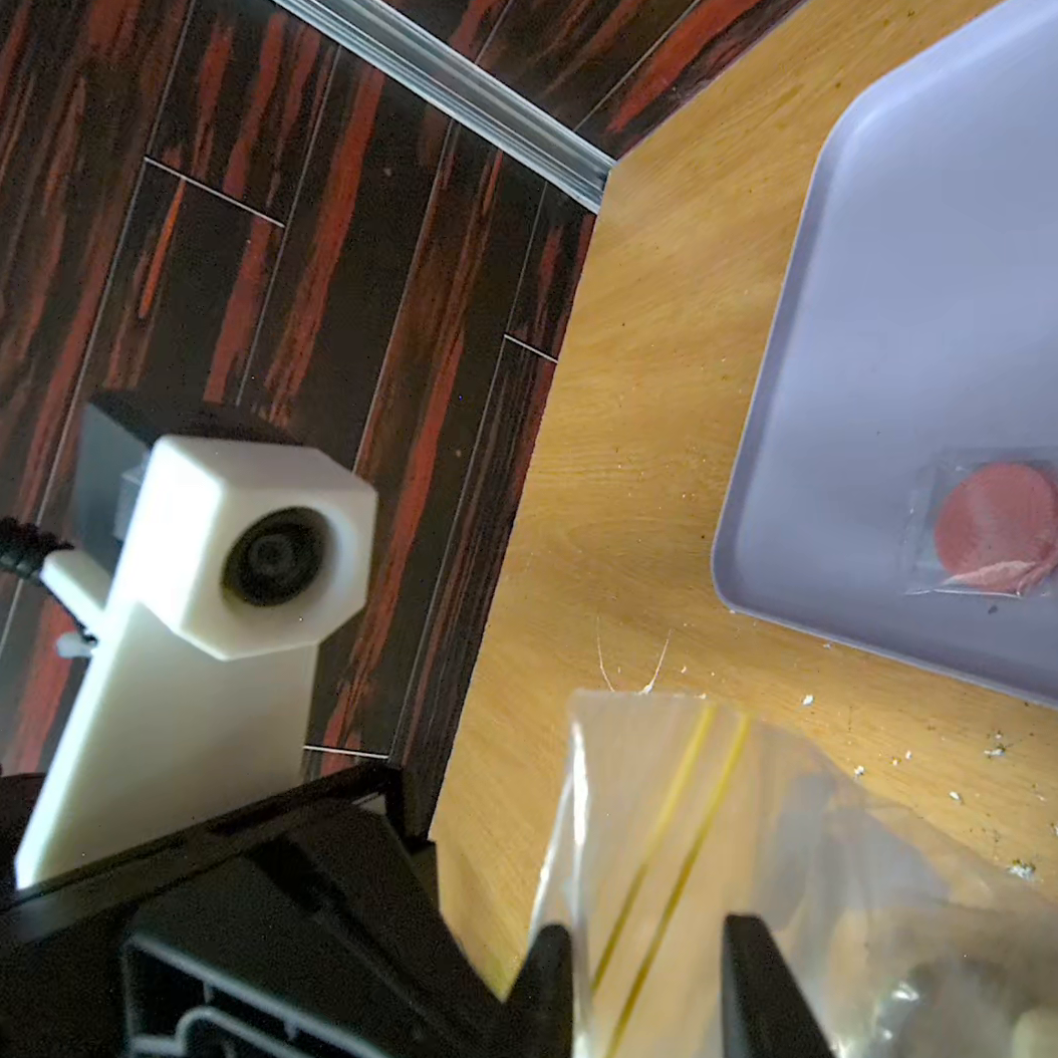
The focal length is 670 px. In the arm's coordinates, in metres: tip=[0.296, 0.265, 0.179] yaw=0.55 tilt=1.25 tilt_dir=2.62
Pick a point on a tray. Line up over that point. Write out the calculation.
Tray: pixel (1038, 167)
Where the gripper would land: (636, 958)
Offset right in the image ≈ 0.050 m
Offset up in the image ≈ 0.265 m
Image right, in the arm's axes = (cos(yaw), sin(yaw)) = (cos(0.55), sin(0.55)) = (0.853, 0.523)
Image up, in the arm's axes = (-sin(yaw), cos(yaw)) = (-0.523, 0.853)
Move = offset right × image right + offset up × image up = 0.050 × (0.853, 0.523) + 0.265 × (-0.523, 0.853) = (-0.096, 0.252) m
New position = tip + move = (0.296, 0.265) + (-0.096, 0.252) = (0.200, 0.517) m
Distance to move = √((-0.096)² + 0.252²) = 0.270 m
Lined up before moving (within 0.02 m)? 0.270 ≥ 0.02, so no
